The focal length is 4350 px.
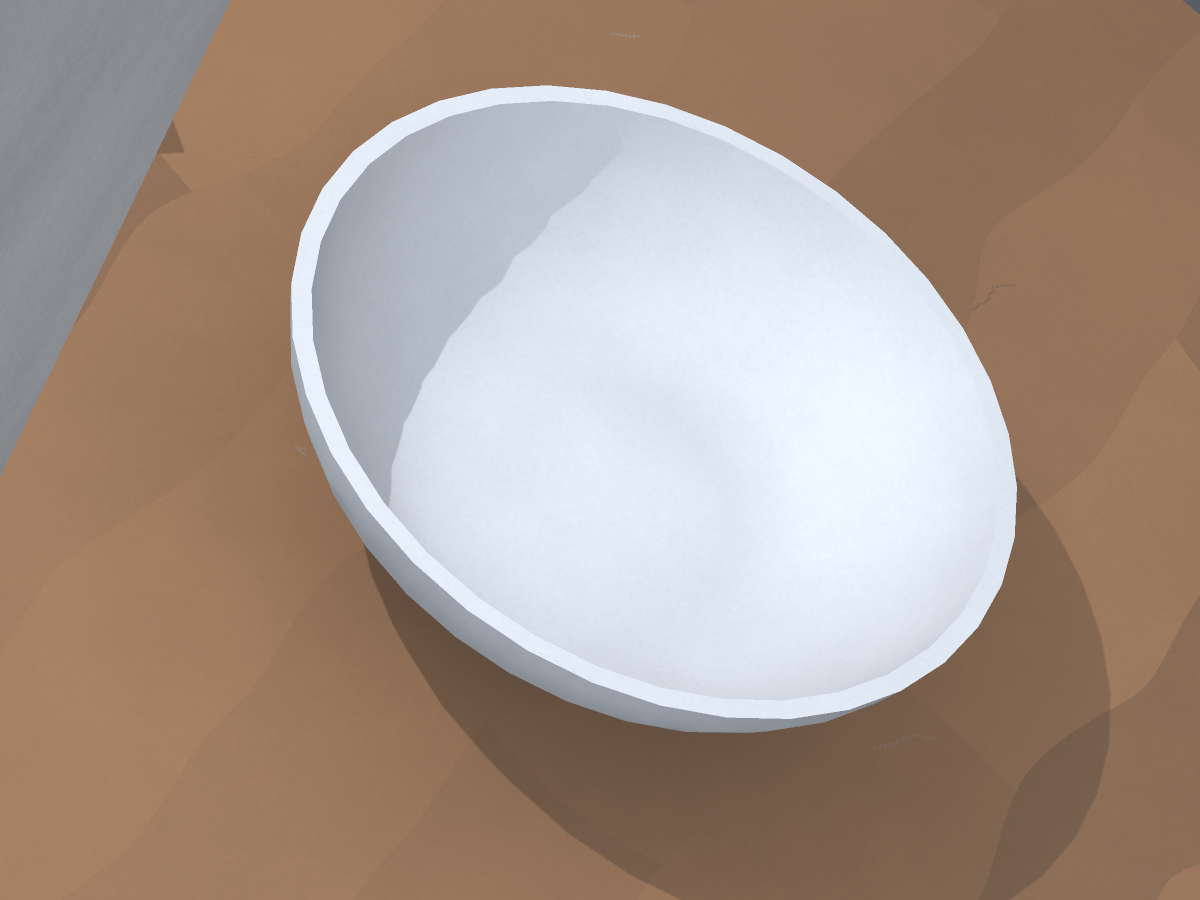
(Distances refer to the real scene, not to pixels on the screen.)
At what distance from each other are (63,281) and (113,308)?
22.7 centimetres

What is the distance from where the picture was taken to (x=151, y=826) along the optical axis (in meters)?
0.577

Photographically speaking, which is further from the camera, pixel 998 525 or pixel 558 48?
pixel 558 48

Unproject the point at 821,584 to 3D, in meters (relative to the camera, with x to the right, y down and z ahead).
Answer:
(0.033, 0.020, 0.641)

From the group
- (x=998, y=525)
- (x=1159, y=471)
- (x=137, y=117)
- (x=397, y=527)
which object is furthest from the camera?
(x=1159, y=471)

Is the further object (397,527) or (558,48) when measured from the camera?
(558,48)

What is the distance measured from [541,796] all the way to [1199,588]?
0.426 ft

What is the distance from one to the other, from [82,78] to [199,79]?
0.317 metres

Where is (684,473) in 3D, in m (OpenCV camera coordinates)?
(0.013, 0.004, 0.648)

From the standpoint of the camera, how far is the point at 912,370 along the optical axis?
0.654 meters

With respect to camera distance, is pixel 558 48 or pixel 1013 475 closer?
pixel 1013 475

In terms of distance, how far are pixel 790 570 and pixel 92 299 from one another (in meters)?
0.110

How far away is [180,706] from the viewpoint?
591mm

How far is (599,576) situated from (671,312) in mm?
52

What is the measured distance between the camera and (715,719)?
1.932ft

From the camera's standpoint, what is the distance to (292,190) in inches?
25.86

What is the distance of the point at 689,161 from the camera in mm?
658

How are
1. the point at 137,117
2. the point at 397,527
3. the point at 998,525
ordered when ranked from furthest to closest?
the point at 998,525 > the point at 397,527 > the point at 137,117

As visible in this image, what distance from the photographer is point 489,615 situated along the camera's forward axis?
58.2 cm

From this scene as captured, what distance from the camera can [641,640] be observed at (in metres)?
0.625

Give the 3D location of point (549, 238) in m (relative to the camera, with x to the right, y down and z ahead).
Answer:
(-0.008, -0.032, 0.656)

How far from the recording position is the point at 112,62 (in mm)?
356
